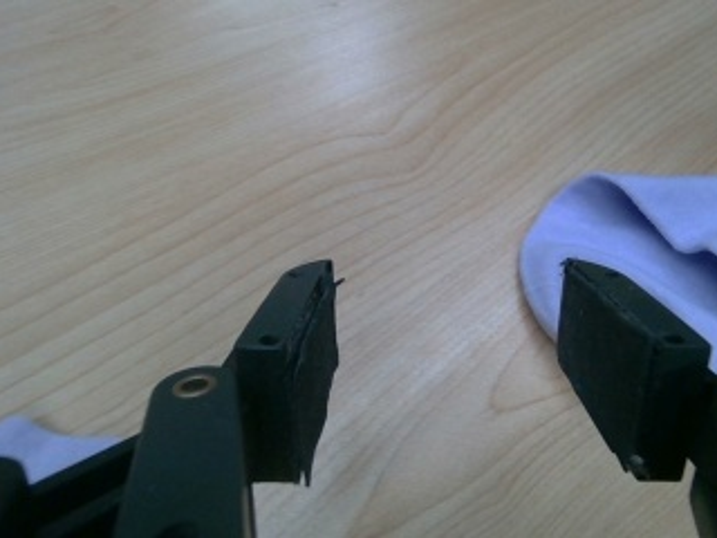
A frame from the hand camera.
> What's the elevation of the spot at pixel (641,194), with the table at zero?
1.8 cm.
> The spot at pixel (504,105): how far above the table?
0.0 cm.
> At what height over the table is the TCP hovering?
5.4 cm.
